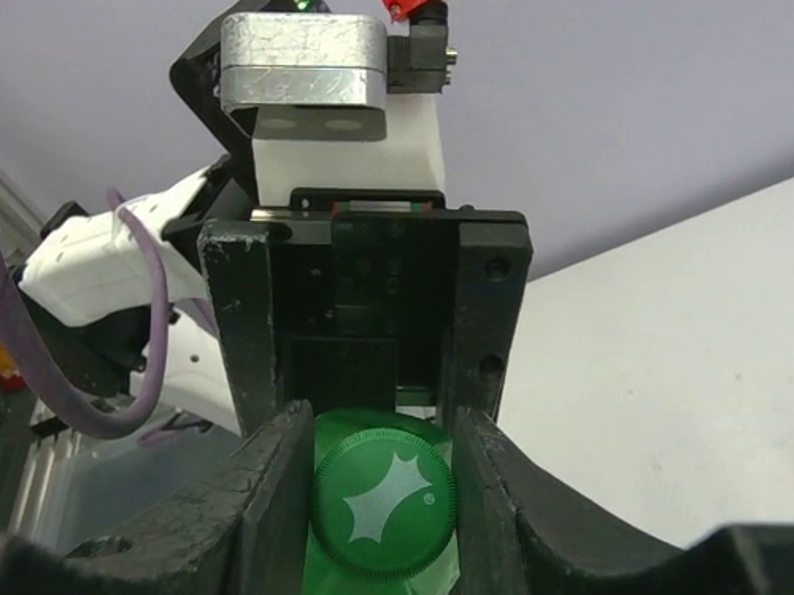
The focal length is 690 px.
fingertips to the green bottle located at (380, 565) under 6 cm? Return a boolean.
True
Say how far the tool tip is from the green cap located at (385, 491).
2.0 cm away.
